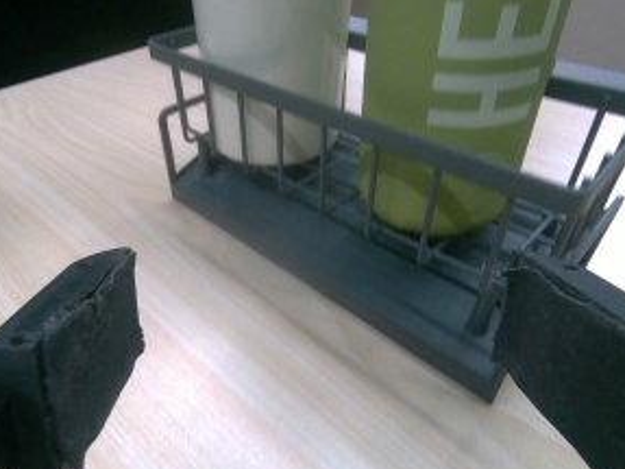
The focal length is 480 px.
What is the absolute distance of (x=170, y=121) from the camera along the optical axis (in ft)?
1.367

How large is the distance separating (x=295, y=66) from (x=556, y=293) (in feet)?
0.579

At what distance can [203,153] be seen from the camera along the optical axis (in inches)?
11.78

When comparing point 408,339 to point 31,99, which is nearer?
point 408,339

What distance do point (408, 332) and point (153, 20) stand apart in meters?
0.786

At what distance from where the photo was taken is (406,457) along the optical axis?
18.5 cm

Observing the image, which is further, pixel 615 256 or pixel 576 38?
pixel 576 38

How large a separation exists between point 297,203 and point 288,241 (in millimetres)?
27

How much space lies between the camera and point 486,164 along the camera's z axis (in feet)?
0.511

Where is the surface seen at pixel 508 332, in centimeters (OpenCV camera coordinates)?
(3.8, 1.9, 9.7)

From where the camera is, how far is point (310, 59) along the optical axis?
0.228 metres

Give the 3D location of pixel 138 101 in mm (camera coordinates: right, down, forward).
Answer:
(-169, -129, 447)

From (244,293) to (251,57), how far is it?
0.390ft

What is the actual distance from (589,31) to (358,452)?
1.639 meters

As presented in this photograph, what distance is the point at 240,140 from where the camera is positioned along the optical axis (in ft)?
0.818

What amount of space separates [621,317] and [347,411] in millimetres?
144

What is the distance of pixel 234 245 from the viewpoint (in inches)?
11.11

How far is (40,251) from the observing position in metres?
0.274

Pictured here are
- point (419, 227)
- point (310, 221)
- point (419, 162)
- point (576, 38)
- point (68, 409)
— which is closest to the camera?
point (68, 409)

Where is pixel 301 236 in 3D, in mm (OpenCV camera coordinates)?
(-7, 1, 261)

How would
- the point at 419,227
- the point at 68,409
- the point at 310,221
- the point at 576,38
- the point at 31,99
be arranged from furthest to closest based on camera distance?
the point at 576,38
the point at 31,99
the point at 310,221
the point at 419,227
the point at 68,409

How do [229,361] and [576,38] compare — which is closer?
[229,361]

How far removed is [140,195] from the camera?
32.3 cm
